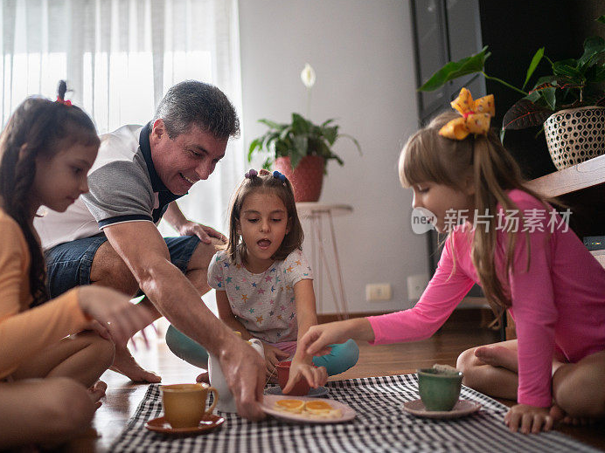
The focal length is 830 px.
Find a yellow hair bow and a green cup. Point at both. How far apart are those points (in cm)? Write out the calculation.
Yellow hair bow: at (469, 116), depth ≈ 160.4 cm
Green cup: at (439, 388), depth ≈ 154.6 cm
Difference across the image ≈ 51.9 cm
Depth difference = 160.4 − 154.6 = 5.8 cm
Total distance = √(difference across the image² + depth difference²) = √(51.9² + 5.8²) = 52.2 cm
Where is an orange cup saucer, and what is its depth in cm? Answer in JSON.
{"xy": [184, 430], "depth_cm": 148.8}
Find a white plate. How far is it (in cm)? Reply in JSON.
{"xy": [303, 418], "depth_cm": 150.9}
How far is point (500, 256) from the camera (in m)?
1.575
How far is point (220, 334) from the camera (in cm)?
157.8
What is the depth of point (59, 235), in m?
2.263
